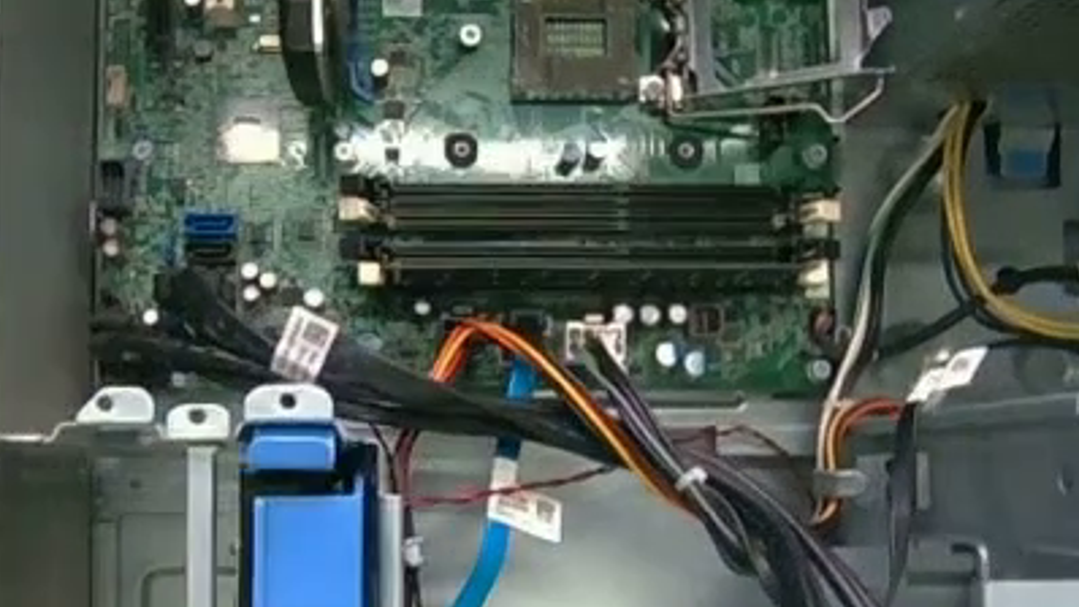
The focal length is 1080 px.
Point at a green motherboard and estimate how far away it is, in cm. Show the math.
Position in the image: (486, 161)
Endpoints: (101, 84), (741, 84)
Span in the image = 741 - 101 = 640 px
Physical span ≈ 21.2 cm
Depth = focal length · physical span / span in the image = 1080 · 21.2 / 640 = 35.8 cm
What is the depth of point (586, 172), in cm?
35.6
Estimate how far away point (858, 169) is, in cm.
36.7
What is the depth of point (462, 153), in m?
0.355
